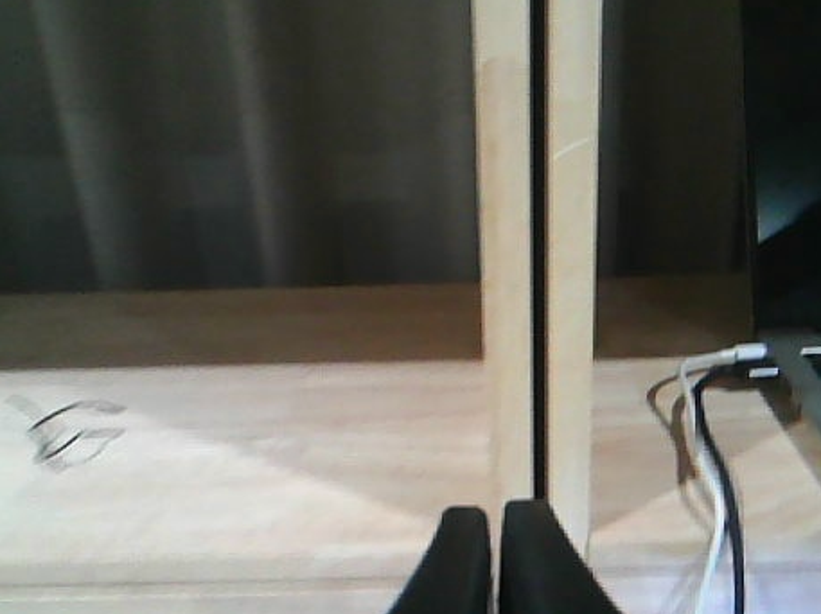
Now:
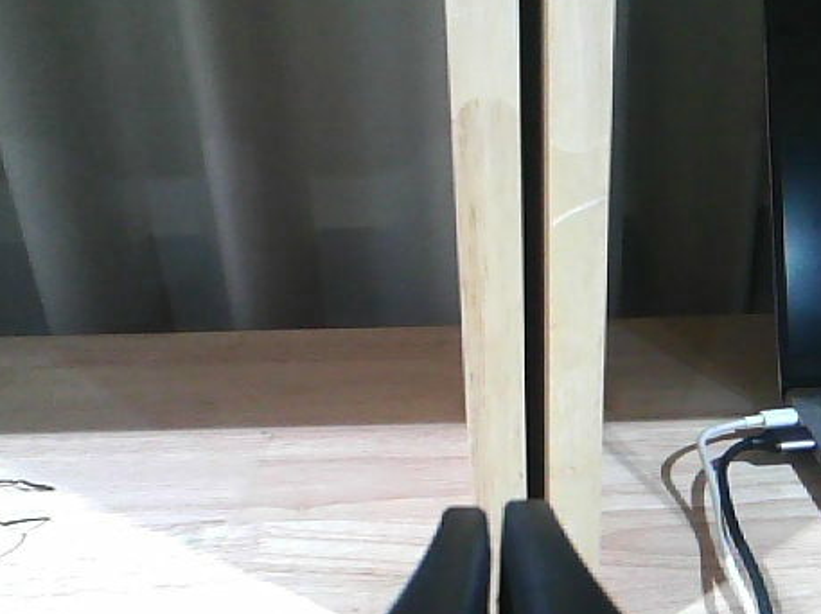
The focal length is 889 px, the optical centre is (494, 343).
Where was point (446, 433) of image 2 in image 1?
[462, 368]
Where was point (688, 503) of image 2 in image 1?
[669, 420]
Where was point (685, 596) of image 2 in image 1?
[662, 488]
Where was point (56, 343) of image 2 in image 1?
[111, 298]
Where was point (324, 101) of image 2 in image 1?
[349, 83]
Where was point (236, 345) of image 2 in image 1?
[271, 300]
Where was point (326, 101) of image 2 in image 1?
[350, 83]
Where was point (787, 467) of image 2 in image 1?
[755, 392]
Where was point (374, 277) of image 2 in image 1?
[392, 244]
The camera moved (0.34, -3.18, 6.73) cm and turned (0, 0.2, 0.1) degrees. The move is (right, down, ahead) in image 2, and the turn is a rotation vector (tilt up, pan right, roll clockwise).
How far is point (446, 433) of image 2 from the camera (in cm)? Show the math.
Match in image 1: (462, 368)
Lens distortion: small
Without the rotation = (462, 368) rotated by (0, -0.2, -0.1) degrees = (459, 368)
Disparity in y = 368 − 433 = -65 px
Pixels from centre = 368 − 343 = 25 px
Depth = (focal length × move down − pixels from centre × move ahead) ÷ disparity = (889 × (-3.18) − 25 × 6.73) ÷ (-65) = (-2827.02 − 168.25) ÷ (-65) = -2995.27 ÷ (-65) = 46.1 cm
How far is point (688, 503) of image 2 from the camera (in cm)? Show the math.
Match in image 1: (669, 420)
Lens distortion: small
Without the rotation = (669, 420) rotated by (0, -0.2, -0.1) degrees = (666, 420)
Disparity in y = 420 − 503 = -83 px
Pixels from centre = 420 − 343 = 77 px
Depth = (focal length × move down − pixels from centre × move ahead) ÷ disparity = (889 × (-3.18) − 77 × 6.73) ÷ (-83) = (-2827.02 − 518.21) ÷ (-83) = -3345.23 ÷ (-83) = 40.3 cm
